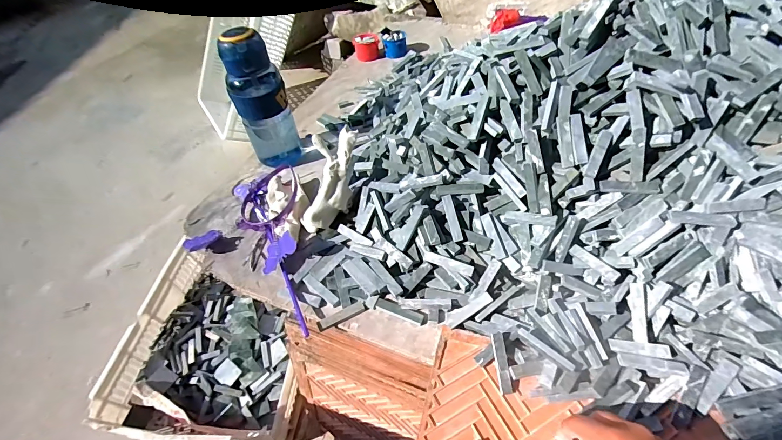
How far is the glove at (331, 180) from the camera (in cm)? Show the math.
Edges: (341, 130), (327, 228)
Physical size ≈ 14.6 cm
Size in the image = √((341 − 327)² + (228 − 130)²) = 99 px
Focal length ≈ 360 px
Depth = focal length × physical size ÷ size in the image = 360 × 14.6 ÷ 99 = 53.1 cm
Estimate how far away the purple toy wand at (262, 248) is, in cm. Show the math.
Edges: (299, 176), (300, 328)
Physical size ≈ 22.3 cm
Size in the image = √((300 − 299)² + (328 − 176)²) = 152 px
Depth = focal length × physical size ÷ size in the image = 360 × 22.3 ÷ 152 = 52.8 cm
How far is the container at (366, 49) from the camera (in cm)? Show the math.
Edges: (365, 33), (365, 62)
Physical size ≈ 7.3 cm
Size in the image = 62 − 33 = 29 px
Depth = focal length × physical size ÷ size in the image = 360 × 7.3 ÷ 29 = 90.6 cm
